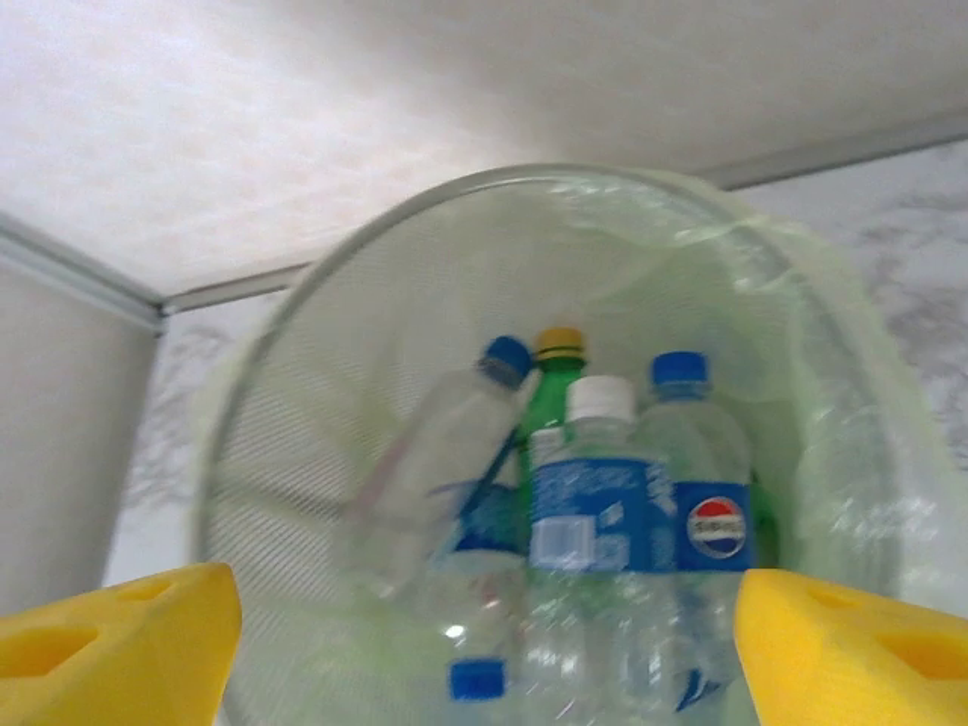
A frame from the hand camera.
(1) Which edge of the photo, left or right, is the round translucent green-lined bin at (x=289, y=456) farther from?
Solution: Right
(2) Moving sideways, through which edge could the round translucent green-lined bin at (x=289, y=456) leave the frame only after the longer trip: left or right?
Solution: Right
